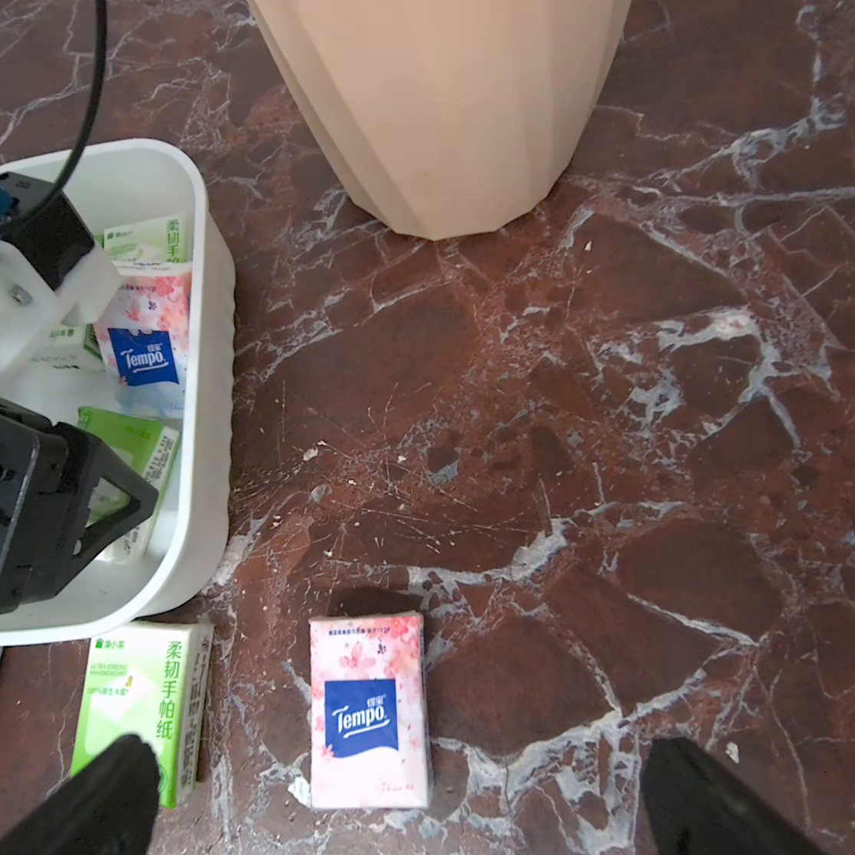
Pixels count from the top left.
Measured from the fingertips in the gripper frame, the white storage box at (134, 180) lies 6.2 inches left, 3.6 inches up and 10.6 inches forward.
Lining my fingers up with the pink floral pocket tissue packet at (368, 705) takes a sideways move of 0.6 inches left.
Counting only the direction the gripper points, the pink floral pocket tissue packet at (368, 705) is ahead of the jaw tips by 3.8 inches.
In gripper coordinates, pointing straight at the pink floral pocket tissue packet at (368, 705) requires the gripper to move down.
